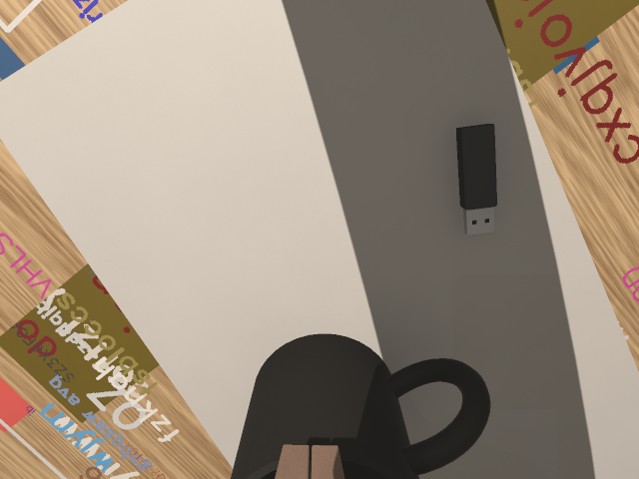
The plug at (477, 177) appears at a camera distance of nineteen centimetres.
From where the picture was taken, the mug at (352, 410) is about seventeen centimetres away.
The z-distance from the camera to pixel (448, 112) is twenty centimetres.
